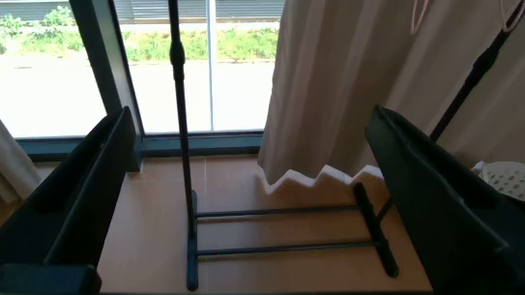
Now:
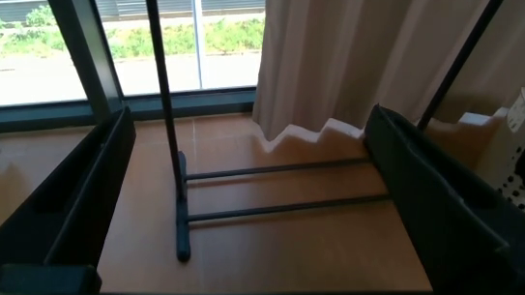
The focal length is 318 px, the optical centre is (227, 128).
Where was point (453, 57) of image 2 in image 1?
[447, 105]
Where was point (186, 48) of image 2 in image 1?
[198, 55]
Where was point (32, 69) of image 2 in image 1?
[51, 67]
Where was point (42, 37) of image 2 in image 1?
[59, 37]
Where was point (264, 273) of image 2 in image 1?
out of view
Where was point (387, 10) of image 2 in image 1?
[391, 63]
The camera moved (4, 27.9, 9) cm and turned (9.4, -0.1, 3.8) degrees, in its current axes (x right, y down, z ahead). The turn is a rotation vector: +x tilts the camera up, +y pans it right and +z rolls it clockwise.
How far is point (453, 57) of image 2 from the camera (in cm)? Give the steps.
Match in image 1: (447, 105)
Lens distortion: small
With the camera's turn undone = (447, 105) rotated by (-9.4, 0.1, -3.8) degrees = (447, 143)
Parallax in y = 143 − 57 = 86 px
Pixels from centre = 143 − 128 = 15 px
Depth = (focal length × move down − pixels from centre × move ahead) ÷ parallax = (318 × 27.9 − 15 × 9) ÷ 86 = (8872.2 − 135) ÷ 86 = 8737.2 ÷ 86 = 101.6 cm
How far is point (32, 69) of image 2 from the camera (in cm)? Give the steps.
Match in image 1: (51, 67)
Lens distortion: small
With the camera's turn undone = (51, 67) rotated by (-9.4, 0.1, -3.8) degrees = (52, 131)
Parallax in y = 131 − 69 = 62 px
Pixels from centre = 131 − 128 = 3 px
Depth = (focal length × move down − pixels from centre × move ahead) ÷ parallax = (318 × 27.9 − 3 × 9) ÷ 62 = (8872.2 − 27) ÷ 62 = 8845.2 ÷ 62 = 142.7 cm
